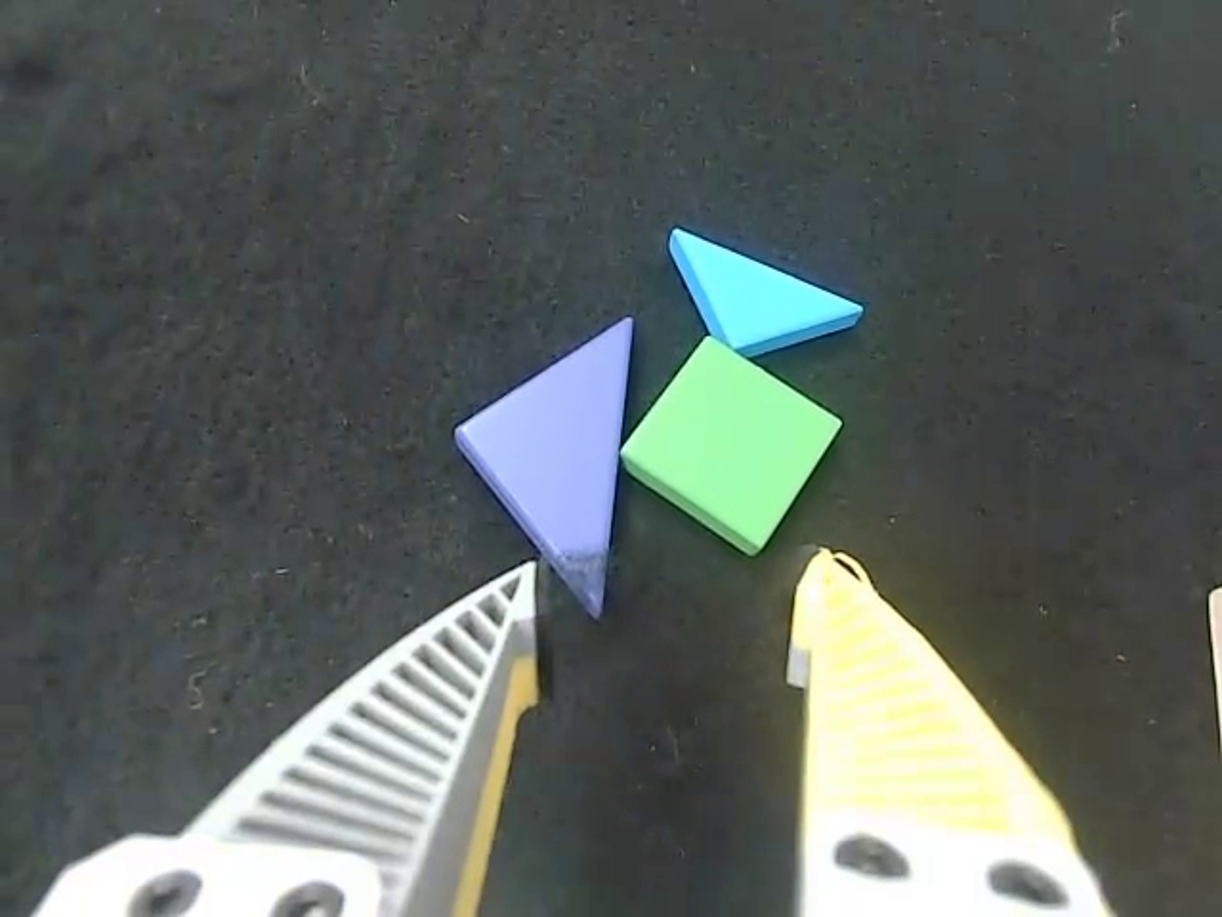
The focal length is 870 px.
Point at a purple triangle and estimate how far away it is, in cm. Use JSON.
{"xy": [556, 449], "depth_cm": 17.6}
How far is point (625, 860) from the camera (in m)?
0.158
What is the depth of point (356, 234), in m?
0.203
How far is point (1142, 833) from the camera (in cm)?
16.6
